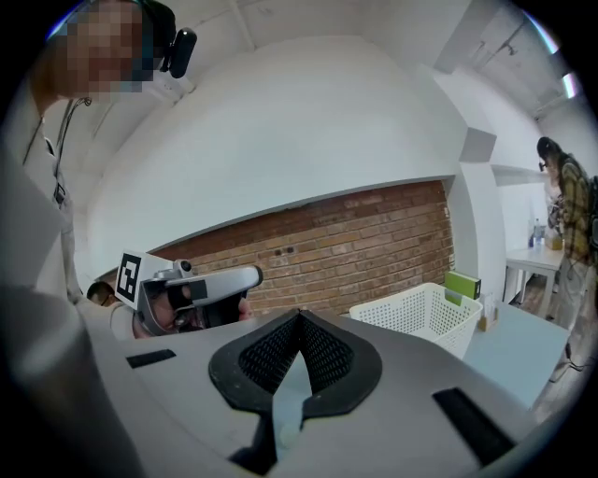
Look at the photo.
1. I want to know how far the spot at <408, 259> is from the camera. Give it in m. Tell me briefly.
I'd say 0.716 metres.
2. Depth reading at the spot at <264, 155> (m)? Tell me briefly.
That's 0.652 metres.
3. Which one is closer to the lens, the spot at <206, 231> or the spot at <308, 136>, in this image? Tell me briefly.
The spot at <308, 136>.
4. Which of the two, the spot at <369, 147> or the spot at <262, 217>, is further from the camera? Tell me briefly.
Farther: the spot at <262, 217>
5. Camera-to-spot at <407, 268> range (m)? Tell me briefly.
0.718 metres from the camera.
